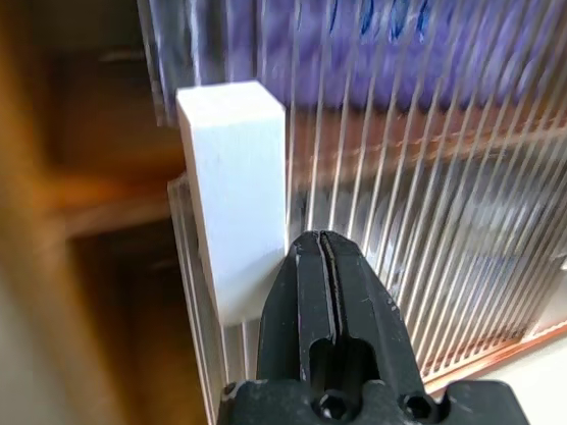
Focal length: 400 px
**Question:** In this picture, how far from the camera is the white handle (millimeters)? Tell me briefly.
**Answer:** Somewhere near 90 millimeters.

